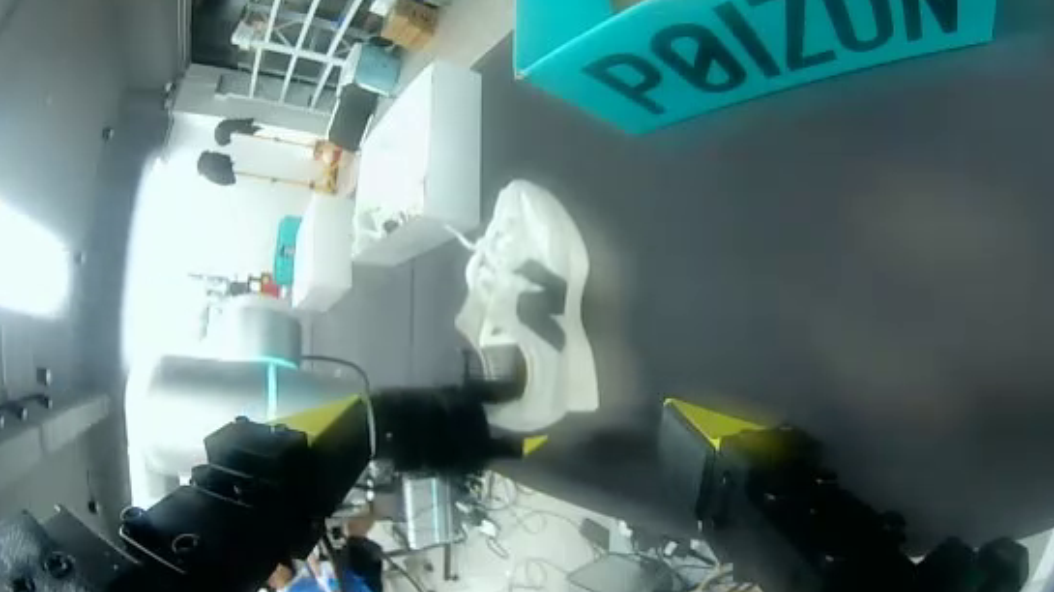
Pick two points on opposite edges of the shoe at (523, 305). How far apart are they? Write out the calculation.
True span ≈ 28.2 cm
Endpoints: (514, 180), (533, 429)
Span in the image = √((533 - 514)² + (429 - 180)²) = 250 px
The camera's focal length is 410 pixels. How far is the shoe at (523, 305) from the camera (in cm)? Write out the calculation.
Distance = focal length × true span / span in the image = 410 × 28.2 / 250 = 46.2 cm
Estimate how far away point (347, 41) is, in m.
3.555
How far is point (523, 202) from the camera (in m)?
0.464
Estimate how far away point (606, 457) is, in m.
0.391
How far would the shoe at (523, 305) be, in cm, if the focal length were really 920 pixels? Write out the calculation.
Distance = focal length × true span / span in the image = 920 × 28.2 / 250 = 103.8 cm
